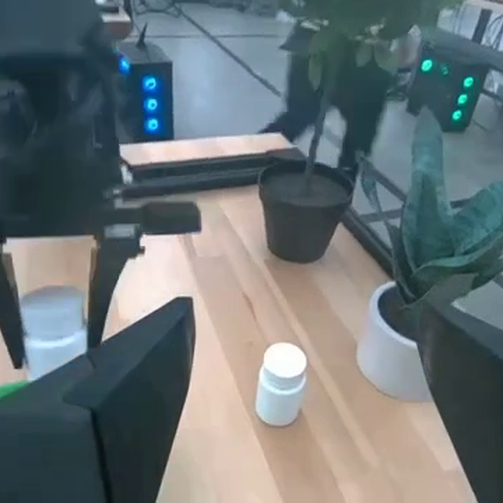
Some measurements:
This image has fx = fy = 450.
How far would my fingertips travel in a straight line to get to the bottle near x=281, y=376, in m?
0.279m in a straight line.

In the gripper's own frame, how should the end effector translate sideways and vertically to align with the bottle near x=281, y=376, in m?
It's 0.004m to the right and 0.174m down in the gripper's frame.

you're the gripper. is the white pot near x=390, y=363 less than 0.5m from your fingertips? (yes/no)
yes

